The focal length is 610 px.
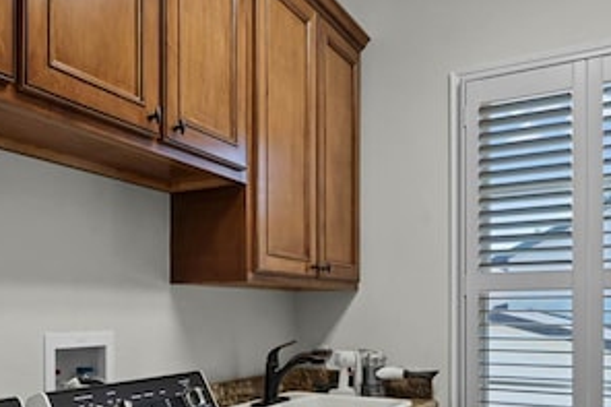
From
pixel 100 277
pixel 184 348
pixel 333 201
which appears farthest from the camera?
pixel 333 201

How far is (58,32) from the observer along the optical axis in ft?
4.09

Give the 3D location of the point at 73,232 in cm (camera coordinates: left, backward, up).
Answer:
(66, -167, -8)

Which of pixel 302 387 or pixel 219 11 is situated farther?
pixel 302 387

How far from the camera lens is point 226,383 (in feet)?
7.52

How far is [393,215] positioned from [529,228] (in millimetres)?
555

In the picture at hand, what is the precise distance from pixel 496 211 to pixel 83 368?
1.74m

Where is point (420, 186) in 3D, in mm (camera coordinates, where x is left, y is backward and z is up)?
(-480, -2742, 56)

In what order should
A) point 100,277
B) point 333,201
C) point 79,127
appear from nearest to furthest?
point 79,127 < point 100,277 < point 333,201

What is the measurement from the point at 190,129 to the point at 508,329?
1.57 metres

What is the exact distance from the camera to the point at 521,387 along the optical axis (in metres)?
2.44

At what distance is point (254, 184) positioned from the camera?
1.99 metres

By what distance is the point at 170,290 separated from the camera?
6.74 ft

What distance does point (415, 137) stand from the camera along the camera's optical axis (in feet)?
9.15

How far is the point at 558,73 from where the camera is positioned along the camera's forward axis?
257 centimetres

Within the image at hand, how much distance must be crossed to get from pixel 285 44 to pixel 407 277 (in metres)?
1.11

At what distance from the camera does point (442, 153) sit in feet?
8.93

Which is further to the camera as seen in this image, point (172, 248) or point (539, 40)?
point (539, 40)

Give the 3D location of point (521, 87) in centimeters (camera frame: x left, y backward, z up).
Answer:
(-84, -262, 44)

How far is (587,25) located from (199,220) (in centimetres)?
168

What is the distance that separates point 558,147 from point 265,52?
1.21 m

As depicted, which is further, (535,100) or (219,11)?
(535,100)

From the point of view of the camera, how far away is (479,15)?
109 inches
